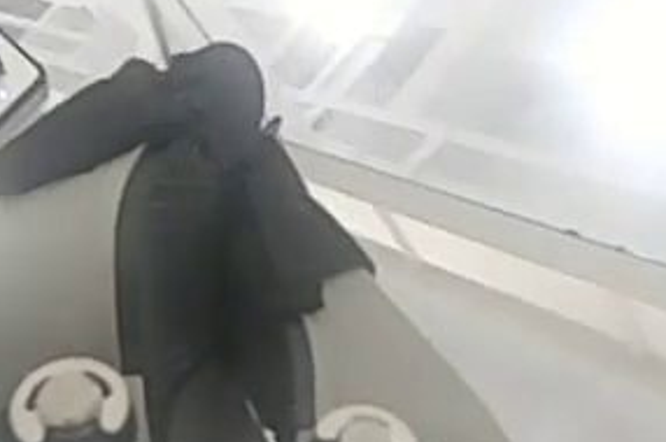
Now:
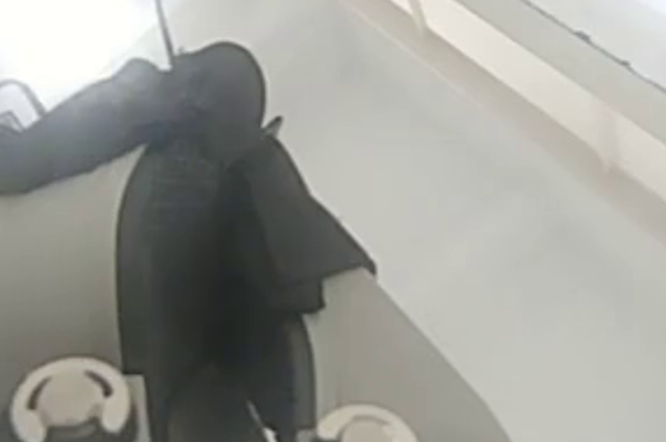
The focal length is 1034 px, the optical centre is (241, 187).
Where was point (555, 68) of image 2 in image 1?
[556, 270]
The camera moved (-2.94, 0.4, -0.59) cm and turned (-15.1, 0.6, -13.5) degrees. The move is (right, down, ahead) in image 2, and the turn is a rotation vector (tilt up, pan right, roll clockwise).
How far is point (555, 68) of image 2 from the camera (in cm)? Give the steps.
In image 1: (556, 270)
Lens distortion: small
Without the rotation = (556, 270) rotated by (15.1, -0.6, 13.5) degrees = (550, 69)
Disparity in x = 550 - 555 = -5 px, too small to triangulate
Depth ≈ 460.2 cm
